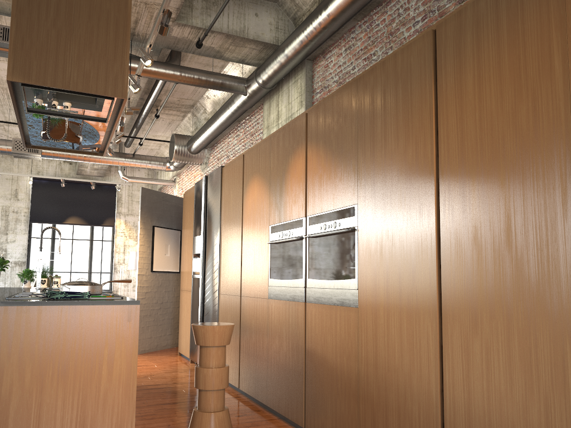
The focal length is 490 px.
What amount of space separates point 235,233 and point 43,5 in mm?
3847

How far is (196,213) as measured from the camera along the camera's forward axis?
8321mm

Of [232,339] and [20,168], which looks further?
[20,168]

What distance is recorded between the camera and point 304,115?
477 cm

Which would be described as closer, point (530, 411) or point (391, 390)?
point (530, 411)

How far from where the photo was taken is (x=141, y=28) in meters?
6.49

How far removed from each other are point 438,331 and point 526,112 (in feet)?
4.33

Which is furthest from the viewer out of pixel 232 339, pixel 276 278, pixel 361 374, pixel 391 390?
pixel 232 339

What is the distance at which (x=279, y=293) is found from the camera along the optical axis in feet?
16.7

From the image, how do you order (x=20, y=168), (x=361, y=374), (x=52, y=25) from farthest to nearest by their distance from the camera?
1. (x=20, y=168)
2. (x=361, y=374)
3. (x=52, y=25)

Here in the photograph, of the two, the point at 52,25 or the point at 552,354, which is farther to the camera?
the point at 52,25

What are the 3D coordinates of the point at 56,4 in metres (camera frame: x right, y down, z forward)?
(-1.38, -1.36, 2.97)

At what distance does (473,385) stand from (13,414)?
2.47 m

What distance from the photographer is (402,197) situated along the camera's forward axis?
3.33 m

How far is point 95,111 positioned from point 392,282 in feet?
7.67

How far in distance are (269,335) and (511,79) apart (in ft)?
11.7

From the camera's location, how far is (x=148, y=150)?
1493 centimetres

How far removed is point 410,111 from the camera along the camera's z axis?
10.8ft

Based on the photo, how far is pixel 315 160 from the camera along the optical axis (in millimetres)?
4507

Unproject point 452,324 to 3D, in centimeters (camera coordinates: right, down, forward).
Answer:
(96, 55, 284)

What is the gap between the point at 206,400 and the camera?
4536mm

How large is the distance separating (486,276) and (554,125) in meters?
0.82

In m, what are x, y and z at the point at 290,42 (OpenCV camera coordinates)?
(0.07, -2.32, 6.12)
